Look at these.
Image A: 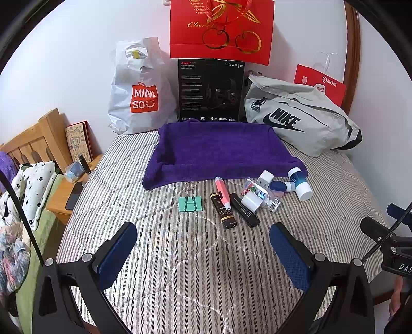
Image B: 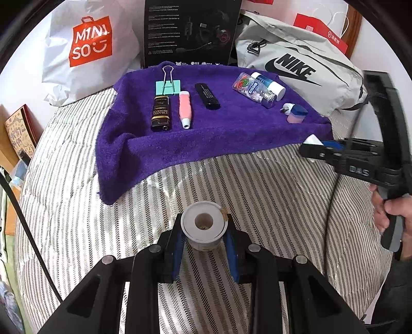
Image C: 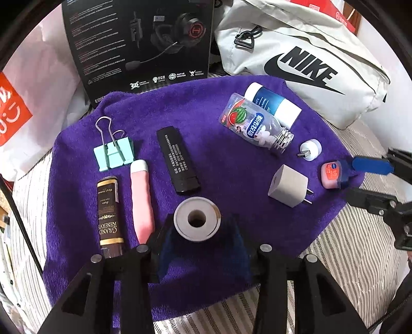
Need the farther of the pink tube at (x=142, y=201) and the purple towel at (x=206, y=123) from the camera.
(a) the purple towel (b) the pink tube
a
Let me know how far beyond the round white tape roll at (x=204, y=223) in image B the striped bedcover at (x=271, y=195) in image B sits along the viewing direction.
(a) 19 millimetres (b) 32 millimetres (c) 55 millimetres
c
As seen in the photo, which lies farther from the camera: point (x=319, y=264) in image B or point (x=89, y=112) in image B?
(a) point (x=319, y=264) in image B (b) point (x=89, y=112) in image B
b
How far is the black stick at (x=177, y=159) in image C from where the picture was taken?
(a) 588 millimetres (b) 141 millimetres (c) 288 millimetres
b
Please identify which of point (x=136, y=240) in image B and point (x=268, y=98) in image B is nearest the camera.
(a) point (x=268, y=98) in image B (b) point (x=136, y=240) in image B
b
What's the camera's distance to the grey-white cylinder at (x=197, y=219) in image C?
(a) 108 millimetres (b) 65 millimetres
a
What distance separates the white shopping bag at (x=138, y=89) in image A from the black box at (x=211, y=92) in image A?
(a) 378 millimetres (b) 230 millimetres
b
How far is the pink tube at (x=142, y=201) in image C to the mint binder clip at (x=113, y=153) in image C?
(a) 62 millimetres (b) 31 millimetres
a
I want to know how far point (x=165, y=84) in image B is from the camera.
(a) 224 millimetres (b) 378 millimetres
a
